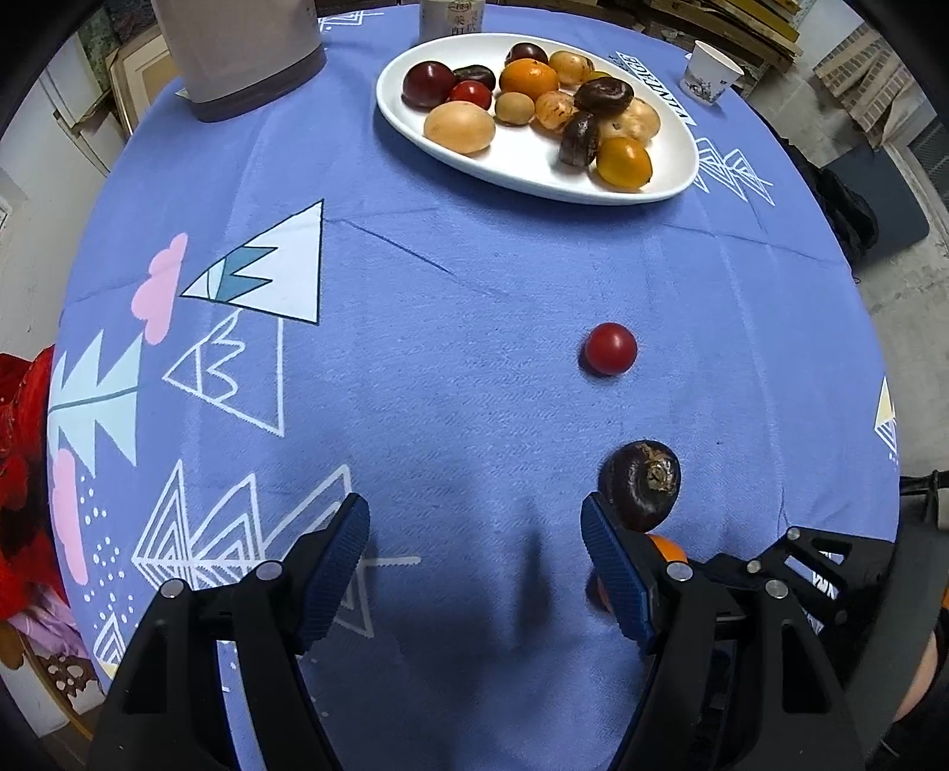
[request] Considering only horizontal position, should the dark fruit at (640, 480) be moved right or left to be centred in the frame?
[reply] left
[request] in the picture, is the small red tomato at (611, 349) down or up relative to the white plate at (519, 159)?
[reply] down
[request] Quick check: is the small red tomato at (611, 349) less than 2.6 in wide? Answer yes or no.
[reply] Yes.
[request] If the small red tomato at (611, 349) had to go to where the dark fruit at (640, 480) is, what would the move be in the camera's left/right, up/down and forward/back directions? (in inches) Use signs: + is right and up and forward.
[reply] (0.5, -2.5, -0.4)
